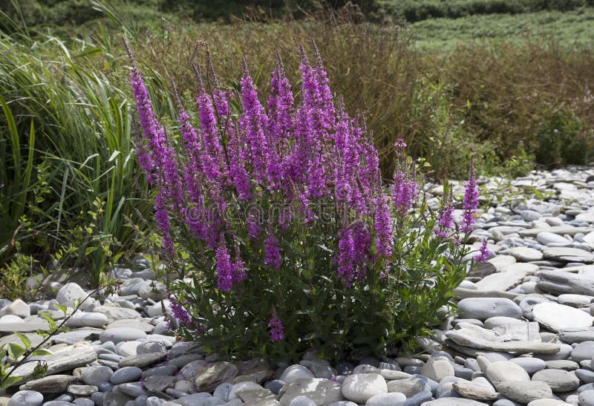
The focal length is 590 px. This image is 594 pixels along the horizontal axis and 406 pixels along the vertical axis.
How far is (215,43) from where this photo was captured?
6.55 m

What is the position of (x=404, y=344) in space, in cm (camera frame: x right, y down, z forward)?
(53, 70, 292)

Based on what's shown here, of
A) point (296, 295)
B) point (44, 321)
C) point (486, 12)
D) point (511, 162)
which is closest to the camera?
point (296, 295)

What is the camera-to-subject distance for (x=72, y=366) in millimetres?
2992

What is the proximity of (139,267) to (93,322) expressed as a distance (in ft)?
3.27

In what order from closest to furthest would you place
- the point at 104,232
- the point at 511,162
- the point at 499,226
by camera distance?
the point at 104,232 < the point at 499,226 < the point at 511,162

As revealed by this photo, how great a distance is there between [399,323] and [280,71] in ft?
4.34

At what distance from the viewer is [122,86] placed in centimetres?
581

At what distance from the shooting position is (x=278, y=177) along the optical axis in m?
2.69

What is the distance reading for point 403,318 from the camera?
2.81m

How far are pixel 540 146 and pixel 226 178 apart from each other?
263 inches

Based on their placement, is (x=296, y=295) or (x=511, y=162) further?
(x=511, y=162)

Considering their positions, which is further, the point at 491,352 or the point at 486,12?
the point at 486,12

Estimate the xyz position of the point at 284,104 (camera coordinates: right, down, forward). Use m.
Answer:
(-0.06, -0.46, 2.77)

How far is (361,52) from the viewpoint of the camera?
6441 millimetres

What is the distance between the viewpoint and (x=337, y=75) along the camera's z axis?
241 inches

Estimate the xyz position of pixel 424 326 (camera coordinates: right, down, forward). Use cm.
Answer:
(66, 64, 307)

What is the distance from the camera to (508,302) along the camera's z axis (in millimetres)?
3438

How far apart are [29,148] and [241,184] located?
2435 millimetres

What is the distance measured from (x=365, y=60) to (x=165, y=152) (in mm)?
4174

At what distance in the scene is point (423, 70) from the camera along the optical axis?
7668 mm

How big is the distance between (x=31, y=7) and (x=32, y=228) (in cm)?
2015

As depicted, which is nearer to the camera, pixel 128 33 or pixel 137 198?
pixel 137 198
